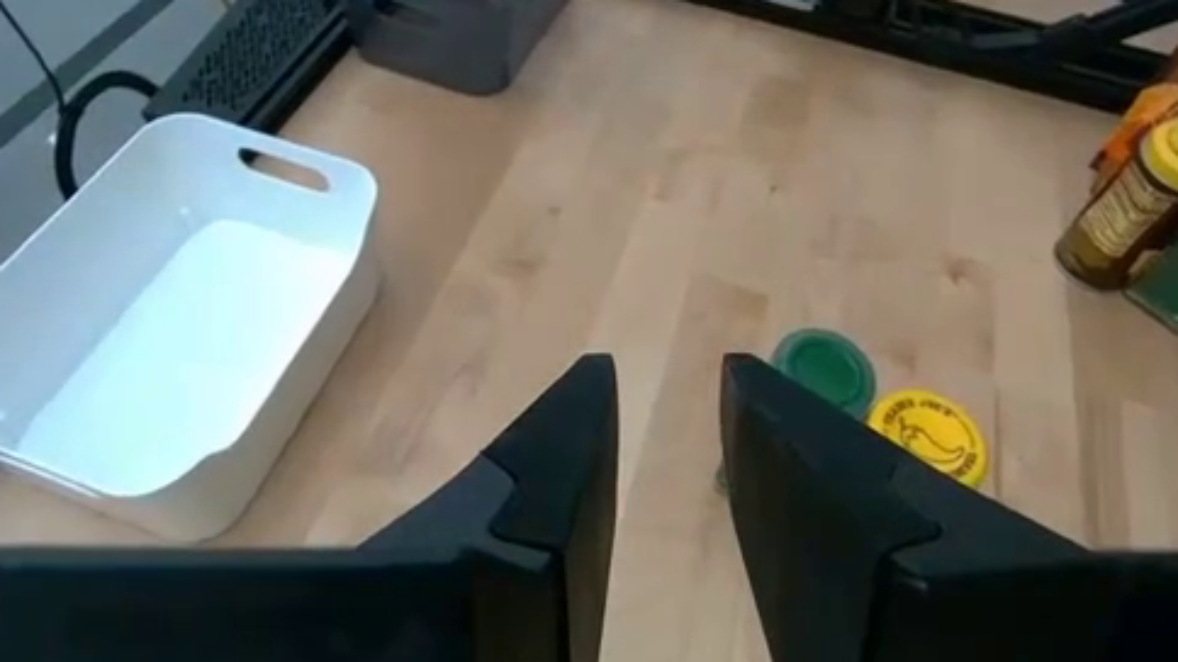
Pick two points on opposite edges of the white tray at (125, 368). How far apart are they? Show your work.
True span ≈ 15.2 cm
Edge pixels: (38, 232), (312, 398)
Apparent span = √((312 - 38)² + (398 - 232)²) = 320 px
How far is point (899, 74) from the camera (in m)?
0.642
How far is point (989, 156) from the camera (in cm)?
58.7
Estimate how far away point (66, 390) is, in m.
0.408
